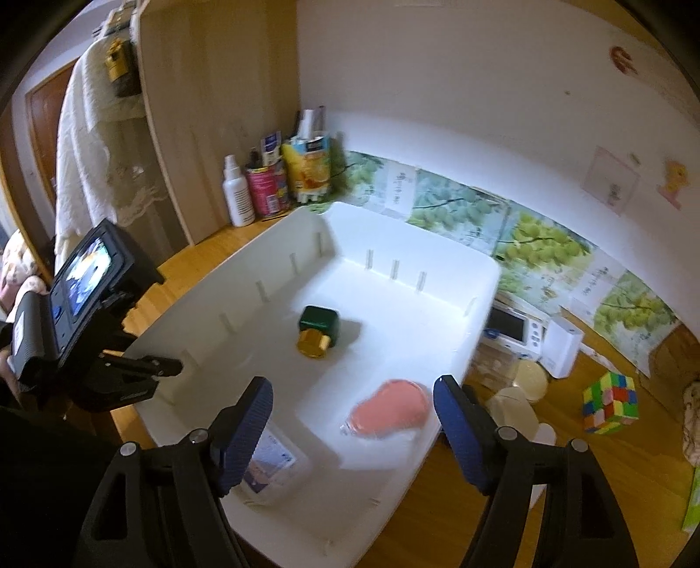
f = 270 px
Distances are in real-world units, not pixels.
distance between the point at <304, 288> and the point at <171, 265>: 11.6 inches
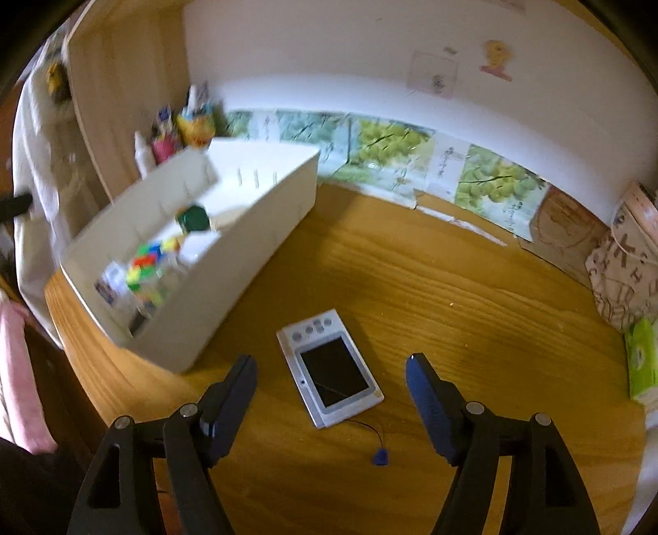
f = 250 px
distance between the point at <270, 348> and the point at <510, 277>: 12.7 inches
